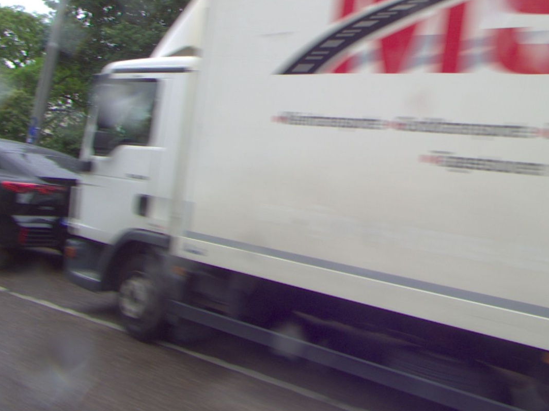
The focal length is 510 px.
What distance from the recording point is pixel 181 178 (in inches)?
179

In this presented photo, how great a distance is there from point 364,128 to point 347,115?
0.18 meters

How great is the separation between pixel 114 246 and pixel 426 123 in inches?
125

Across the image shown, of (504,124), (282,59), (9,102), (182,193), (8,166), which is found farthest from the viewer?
(9,102)

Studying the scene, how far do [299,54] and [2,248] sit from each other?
4865 mm

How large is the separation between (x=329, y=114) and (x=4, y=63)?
3470 cm

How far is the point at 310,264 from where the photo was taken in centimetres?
337

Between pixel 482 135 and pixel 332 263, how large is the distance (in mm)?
1229

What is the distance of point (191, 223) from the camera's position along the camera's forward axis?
415 centimetres

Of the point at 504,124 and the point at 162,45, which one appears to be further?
the point at 162,45

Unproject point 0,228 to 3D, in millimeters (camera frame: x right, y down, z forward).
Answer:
(-3173, 264, 6696)

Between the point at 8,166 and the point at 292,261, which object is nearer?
the point at 292,261

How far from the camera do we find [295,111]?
359cm

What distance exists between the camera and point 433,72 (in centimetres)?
294

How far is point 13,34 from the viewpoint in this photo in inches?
1437

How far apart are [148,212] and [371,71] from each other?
2.49 metres

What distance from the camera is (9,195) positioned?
21.9 ft

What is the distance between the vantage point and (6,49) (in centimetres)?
3464

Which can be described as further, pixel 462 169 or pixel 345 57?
pixel 345 57

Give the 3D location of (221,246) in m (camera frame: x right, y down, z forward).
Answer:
(-0.38, 0.29, 3.89)

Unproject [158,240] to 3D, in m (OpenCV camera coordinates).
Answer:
(-0.95, 0.28, 4.55)

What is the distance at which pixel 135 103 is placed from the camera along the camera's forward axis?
15.4 feet

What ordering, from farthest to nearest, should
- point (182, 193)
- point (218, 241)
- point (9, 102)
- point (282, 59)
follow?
point (9, 102)
point (182, 193)
point (218, 241)
point (282, 59)
